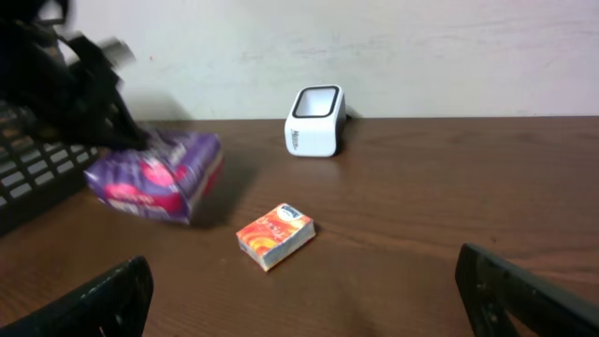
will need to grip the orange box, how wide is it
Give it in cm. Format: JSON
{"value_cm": 7.3}

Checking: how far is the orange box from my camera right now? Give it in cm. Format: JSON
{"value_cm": 32.2}

